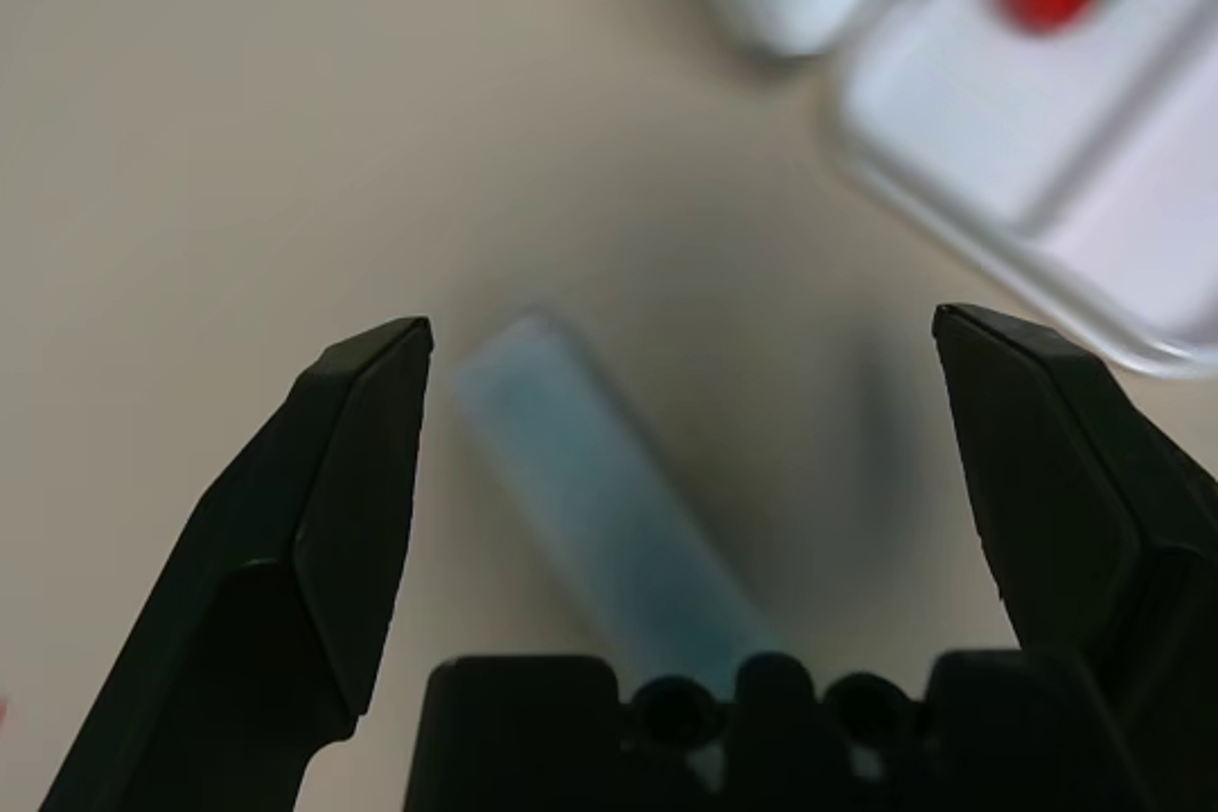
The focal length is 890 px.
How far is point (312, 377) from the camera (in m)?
0.102
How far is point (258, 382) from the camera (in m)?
0.191
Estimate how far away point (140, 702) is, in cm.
6.7
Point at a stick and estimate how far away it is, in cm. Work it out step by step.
Location: (601, 504)
Opposite edges: (548, 555), (667, 478)
Apparent span = √((667 - 548)² + (555 - 478)²) = 142 px
True span ≈ 2.8 cm
Depth = focal length × true span / apparent span = 890 × 2.8 / 142 = 17.5 cm
